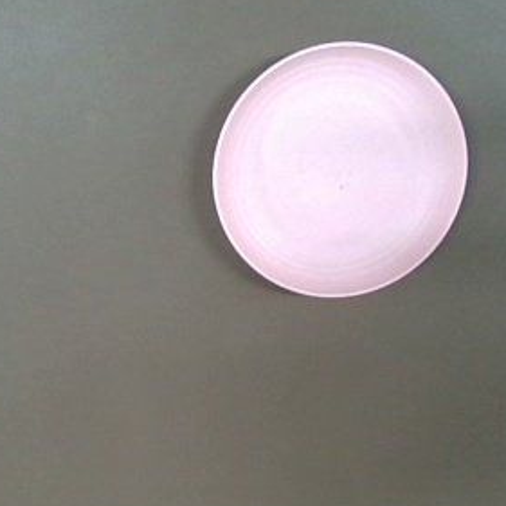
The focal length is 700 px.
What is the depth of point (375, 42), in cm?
53.7
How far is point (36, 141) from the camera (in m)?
0.566
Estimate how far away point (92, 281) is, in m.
0.602
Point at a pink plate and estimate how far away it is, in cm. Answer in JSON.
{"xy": [343, 152], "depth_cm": 55.6}
